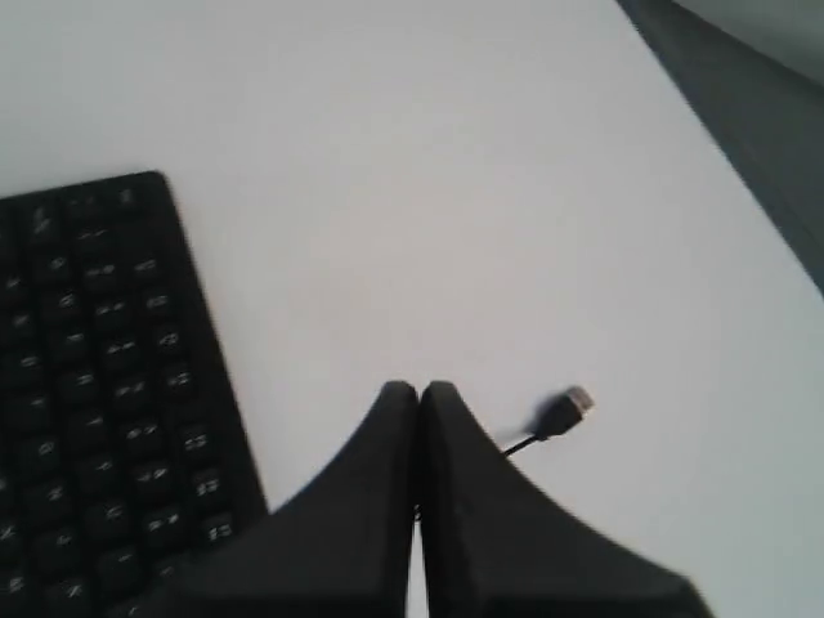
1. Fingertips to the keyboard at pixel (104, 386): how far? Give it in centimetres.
About 19.9cm.
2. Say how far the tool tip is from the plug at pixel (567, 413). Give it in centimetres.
About 22.5cm.
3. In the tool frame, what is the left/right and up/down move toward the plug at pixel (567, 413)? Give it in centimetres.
Right 8.1cm / down 10.4cm.
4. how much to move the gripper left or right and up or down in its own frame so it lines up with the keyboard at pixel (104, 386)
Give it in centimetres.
Left 12.9cm / down 6.1cm.
